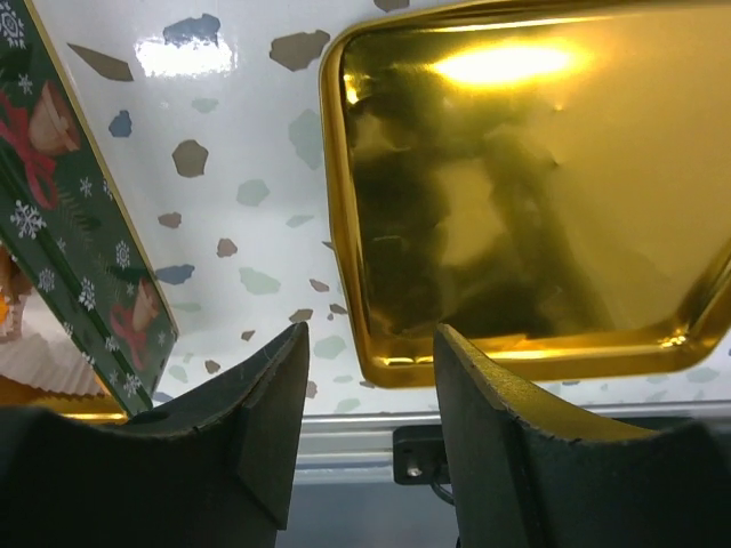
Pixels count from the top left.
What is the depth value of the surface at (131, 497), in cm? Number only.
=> 4.8
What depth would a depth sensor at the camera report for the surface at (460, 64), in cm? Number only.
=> 13.9
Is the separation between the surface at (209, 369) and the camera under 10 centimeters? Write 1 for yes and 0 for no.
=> 0
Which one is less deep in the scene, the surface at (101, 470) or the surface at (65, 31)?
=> surface at (101, 470)
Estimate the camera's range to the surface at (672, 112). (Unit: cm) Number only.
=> 15.2
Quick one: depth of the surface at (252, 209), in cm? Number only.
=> 17.9
